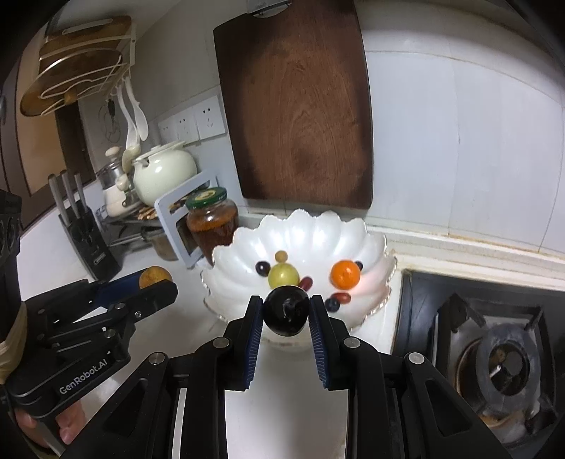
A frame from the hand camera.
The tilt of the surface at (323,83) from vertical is 1 degree.
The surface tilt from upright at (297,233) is 40 degrees.
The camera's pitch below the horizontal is 30 degrees.
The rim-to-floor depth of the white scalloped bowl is 6.1cm.
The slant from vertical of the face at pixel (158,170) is 11 degrees.
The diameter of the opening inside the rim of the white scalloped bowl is 26.6cm.
